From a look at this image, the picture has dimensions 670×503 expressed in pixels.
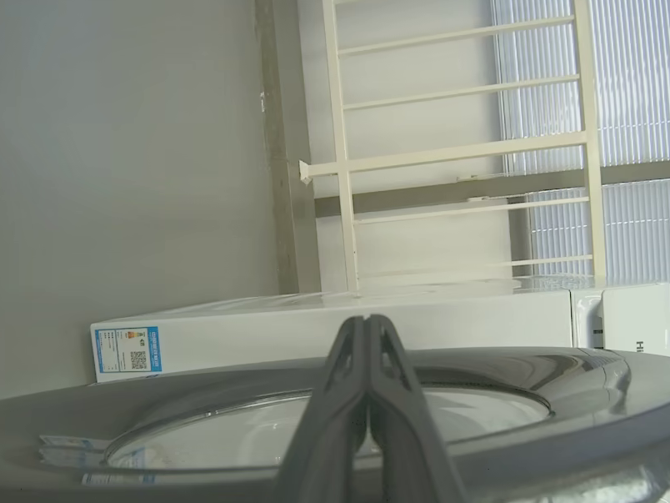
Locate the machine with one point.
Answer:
(345, 326)

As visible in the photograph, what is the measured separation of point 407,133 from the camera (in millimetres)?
1179

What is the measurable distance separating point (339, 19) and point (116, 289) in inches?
39.36

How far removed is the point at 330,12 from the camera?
47.22 inches

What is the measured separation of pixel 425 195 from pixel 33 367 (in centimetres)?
97.2

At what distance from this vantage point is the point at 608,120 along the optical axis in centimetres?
105.3

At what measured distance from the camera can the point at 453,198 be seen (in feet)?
3.847

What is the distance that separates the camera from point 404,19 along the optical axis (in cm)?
116.9

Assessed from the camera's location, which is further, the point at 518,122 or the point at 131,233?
the point at 518,122

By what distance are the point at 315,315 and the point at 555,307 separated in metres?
0.290

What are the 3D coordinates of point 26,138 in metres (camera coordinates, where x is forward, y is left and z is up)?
(0.566, 0.409, 0.151)

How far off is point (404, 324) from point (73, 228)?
50.1 centimetres

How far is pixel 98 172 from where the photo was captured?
677 millimetres

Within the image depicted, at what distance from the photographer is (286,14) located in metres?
1.207

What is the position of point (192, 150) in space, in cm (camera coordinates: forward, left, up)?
(89.7, 30.3, 21.4)

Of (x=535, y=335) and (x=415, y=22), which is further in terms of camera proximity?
(x=415, y=22)

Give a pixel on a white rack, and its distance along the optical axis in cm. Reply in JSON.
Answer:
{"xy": [461, 130], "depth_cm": 113.6}

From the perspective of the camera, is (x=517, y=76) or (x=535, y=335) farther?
(x=517, y=76)

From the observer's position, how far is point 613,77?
1.042 meters
